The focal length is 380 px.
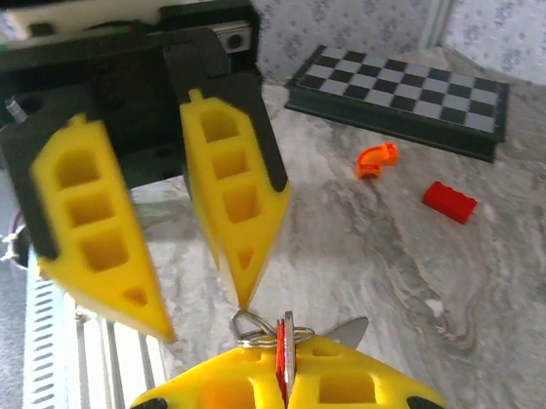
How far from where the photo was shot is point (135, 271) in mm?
102

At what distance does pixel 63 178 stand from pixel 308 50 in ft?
2.533

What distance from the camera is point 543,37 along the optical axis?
0.664 metres

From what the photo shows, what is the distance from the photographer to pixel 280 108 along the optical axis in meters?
0.681

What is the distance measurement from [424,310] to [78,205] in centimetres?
39.7

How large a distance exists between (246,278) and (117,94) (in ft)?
0.249

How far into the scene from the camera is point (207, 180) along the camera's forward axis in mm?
114

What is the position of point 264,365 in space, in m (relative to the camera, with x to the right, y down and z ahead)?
(-0.002, 0.032, 0.076)

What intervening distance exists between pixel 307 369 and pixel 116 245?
6.4 cm

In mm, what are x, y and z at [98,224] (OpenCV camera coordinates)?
(-47, 6, 103)

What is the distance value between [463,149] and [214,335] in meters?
0.462

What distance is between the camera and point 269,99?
0.703 m

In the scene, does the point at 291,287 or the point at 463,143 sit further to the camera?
the point at 463,143

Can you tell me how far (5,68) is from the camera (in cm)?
11.1

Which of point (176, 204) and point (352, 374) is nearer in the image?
point (352, 374)

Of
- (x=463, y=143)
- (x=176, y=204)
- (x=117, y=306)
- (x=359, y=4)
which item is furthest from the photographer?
(x=359, y=4)

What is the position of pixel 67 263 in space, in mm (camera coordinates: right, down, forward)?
(-53, 15, 99)

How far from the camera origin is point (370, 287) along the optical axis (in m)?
0.434

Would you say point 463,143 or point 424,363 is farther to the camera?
point 463,143

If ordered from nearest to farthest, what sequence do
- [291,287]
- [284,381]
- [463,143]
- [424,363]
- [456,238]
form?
[284,381] → [424,363] → [291,287] → [456,238] → [463,143]

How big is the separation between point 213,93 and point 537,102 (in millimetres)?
780

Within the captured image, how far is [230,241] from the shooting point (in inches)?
4.37

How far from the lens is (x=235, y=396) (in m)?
0.073
